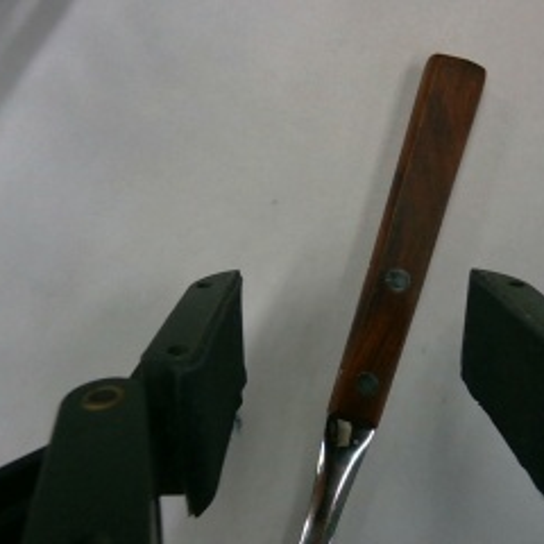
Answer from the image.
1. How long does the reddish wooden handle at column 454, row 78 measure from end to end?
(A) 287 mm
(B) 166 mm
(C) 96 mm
(C) 96 mm
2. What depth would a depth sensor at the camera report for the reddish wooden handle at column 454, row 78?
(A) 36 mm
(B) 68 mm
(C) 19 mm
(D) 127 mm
(D) 127 mm
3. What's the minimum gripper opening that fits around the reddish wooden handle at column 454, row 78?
14 mm
